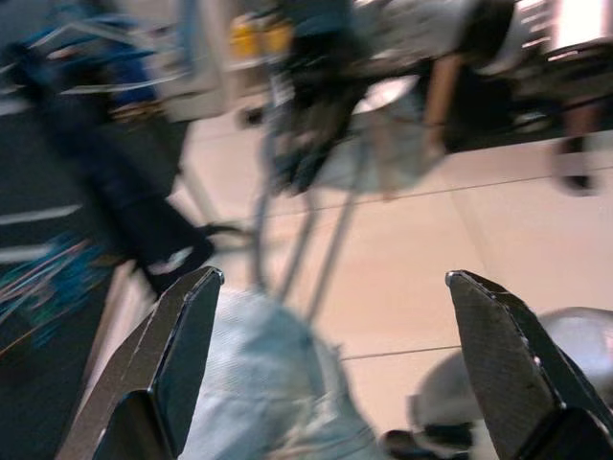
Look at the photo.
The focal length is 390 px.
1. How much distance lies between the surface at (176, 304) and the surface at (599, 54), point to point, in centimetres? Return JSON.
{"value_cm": 28.0}
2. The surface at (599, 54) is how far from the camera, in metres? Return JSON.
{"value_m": 0.229}
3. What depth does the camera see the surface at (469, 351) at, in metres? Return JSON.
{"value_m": 0.097}
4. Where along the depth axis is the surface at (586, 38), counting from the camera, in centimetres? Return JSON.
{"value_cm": 22.7}
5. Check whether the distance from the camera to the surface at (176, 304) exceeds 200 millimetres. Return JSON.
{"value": false}
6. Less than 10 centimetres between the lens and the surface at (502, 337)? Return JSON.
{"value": true}
